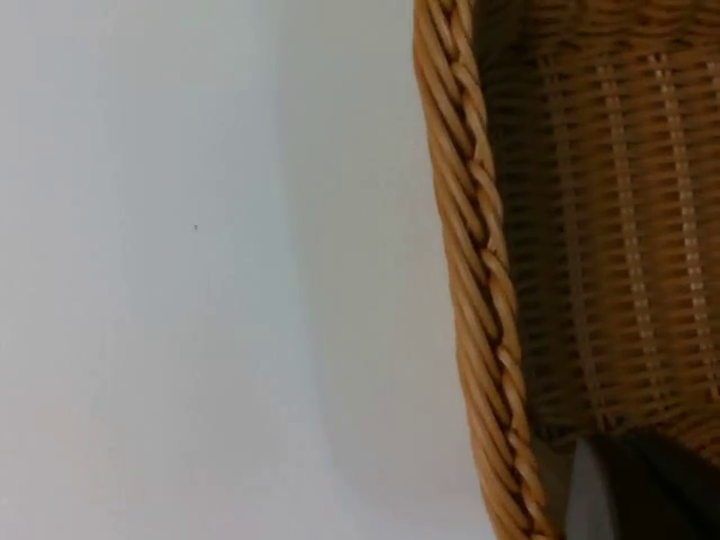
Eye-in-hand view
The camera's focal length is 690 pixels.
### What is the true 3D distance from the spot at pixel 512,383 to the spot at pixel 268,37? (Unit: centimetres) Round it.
roughly 14 cm

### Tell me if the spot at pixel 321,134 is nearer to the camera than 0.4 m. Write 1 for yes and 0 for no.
1

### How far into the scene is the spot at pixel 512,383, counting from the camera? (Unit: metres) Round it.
roughly 0.18 m

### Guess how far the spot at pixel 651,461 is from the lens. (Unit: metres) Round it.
roughly 0.11 m

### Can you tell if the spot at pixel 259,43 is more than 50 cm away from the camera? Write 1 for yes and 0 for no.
0

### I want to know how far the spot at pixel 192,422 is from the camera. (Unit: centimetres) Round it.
roughly 22 cm

